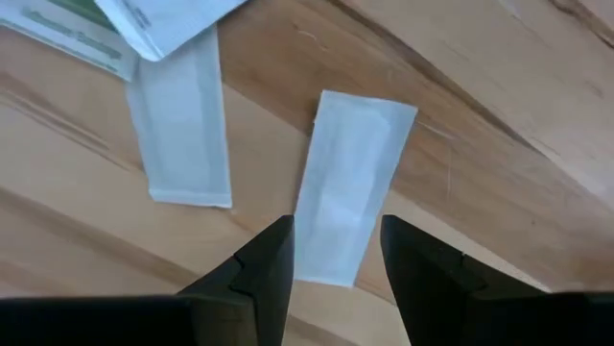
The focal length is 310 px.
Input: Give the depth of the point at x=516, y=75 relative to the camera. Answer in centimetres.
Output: 11.8 centimetres
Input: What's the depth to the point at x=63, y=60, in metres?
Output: 0.117 metres
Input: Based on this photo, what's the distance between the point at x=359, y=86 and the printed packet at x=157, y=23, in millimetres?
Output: 73 millimetres
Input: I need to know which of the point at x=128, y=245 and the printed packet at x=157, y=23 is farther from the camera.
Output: The point at x=128, y=245
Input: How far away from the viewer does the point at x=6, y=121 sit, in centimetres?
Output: 12.8 centimetres
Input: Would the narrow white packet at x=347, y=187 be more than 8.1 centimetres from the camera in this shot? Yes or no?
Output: Yes
